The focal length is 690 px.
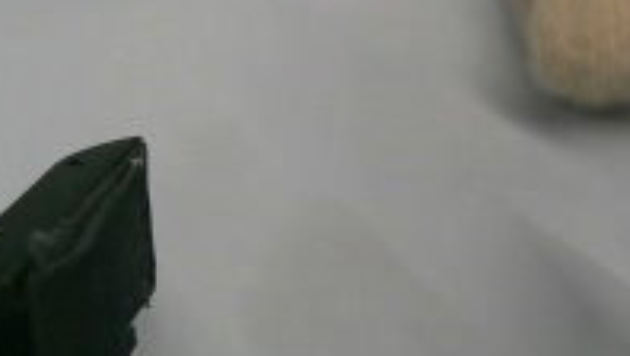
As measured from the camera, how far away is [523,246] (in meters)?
0.124

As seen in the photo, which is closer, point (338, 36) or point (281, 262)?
point (281, 262)

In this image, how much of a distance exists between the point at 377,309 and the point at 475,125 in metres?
0.042

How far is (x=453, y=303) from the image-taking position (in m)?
0.120

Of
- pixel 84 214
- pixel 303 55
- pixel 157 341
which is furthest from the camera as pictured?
pixel 303 55

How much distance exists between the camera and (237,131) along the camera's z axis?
0.139m

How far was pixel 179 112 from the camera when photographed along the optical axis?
0.142m

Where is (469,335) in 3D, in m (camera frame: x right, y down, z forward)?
(0.026, 0.027, 0.118)

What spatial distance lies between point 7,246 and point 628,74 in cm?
10.4

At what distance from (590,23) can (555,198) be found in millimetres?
33

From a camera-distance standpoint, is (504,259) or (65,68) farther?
(65,68)

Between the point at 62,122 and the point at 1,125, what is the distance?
1.3cm

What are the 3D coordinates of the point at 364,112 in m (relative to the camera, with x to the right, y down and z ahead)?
(0.010, -0.013, 0.139)

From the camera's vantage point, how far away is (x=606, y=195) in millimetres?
127

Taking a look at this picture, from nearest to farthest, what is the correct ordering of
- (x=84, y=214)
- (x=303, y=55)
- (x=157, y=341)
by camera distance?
1. (x=84, y=214)
2. (x=157, y=341)
3. (x=303, y=55)

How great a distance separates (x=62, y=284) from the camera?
7.0 centimetres

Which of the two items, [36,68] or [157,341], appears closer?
[157,341]

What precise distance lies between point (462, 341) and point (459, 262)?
14 millimetres

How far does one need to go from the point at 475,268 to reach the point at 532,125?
32 mm

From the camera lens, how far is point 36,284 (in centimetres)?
6.5

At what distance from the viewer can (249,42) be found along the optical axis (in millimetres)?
149

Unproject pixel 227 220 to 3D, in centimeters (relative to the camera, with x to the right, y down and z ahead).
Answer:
(-1.6, 0.8, 13.1)

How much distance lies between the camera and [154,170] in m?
0.137
